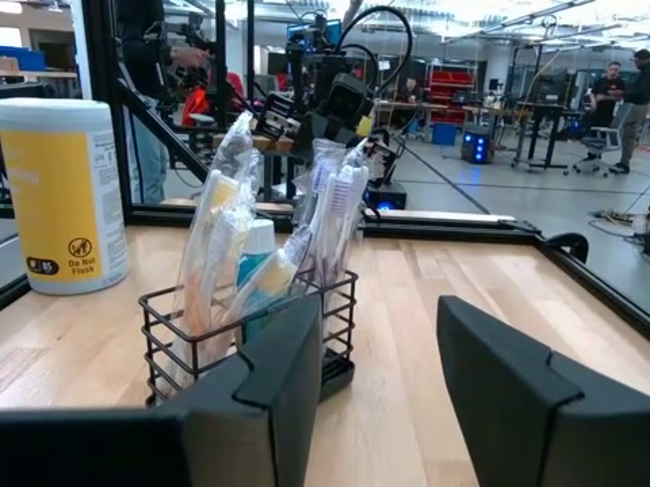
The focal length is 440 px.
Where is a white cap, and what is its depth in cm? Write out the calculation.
Location: (262, 237)
Opposite edges: (260, 219), (260, 253)
Apparent size = 253 - 219 = 34 px
Real size: about 2.3 cm
Distance from the camera = focal length * real size / apparent size = 440 * 2.3 / 34 = 29.8 cm
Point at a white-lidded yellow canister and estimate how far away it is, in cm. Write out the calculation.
Location: (54, 130)
Opposite edges: (51, 99), (77, 293)
Apparent size = sqrt((77 - 51)^2 + (293 - 99)^2) = 196 px
Real size: about 21.2 cm
Distance from the camera = focal length * real size / apparent size = 440 * 21.2 / 196 = 47.6 cm
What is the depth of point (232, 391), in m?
0.061
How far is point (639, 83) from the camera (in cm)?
496.5
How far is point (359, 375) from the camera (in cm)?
39.6
